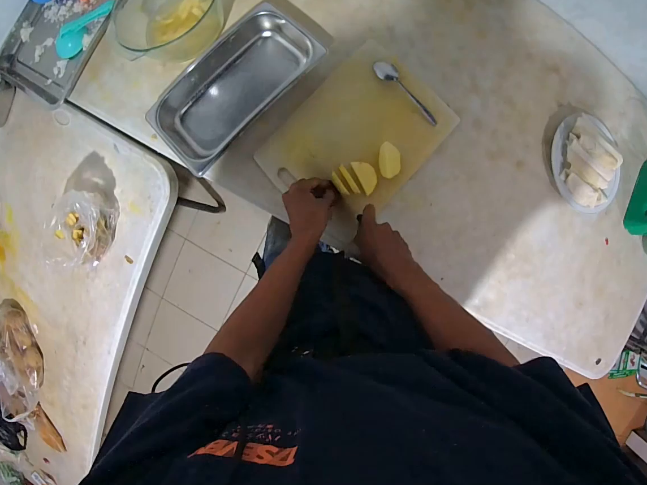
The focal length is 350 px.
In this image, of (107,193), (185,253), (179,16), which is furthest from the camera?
(185,253)

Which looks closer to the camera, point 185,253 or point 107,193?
point 107,193

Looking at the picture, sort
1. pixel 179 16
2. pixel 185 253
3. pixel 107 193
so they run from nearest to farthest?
pixel 179 16, pixel 107 193, pixel 185 253

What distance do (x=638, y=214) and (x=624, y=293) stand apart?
209mm

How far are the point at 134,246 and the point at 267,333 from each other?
0.423 m

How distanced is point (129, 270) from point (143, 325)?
3.161ft

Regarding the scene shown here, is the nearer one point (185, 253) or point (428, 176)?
point (428, 176)

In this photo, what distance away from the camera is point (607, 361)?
0.666 metres

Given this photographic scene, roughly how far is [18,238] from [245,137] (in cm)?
71.2

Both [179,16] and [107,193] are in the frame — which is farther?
[107,193]

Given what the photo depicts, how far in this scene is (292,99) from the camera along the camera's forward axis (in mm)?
625

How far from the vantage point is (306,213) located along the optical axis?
0.539m

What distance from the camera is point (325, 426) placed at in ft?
1.067

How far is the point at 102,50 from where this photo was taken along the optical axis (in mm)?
608

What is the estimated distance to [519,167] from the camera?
634 mm

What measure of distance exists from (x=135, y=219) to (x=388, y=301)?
52.8cm

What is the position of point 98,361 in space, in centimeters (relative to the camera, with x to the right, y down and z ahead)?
(-56.9, 31.0, 71.1)

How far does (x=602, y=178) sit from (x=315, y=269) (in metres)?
0.664

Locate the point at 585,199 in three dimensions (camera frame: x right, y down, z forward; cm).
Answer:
(57.8, -8.6, 60.7)

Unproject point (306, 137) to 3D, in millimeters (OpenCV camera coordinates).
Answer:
(-32, -195, 631)

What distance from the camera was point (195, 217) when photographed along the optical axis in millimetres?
1431

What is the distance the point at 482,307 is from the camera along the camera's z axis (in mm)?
663

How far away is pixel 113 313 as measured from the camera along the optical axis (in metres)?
0.687
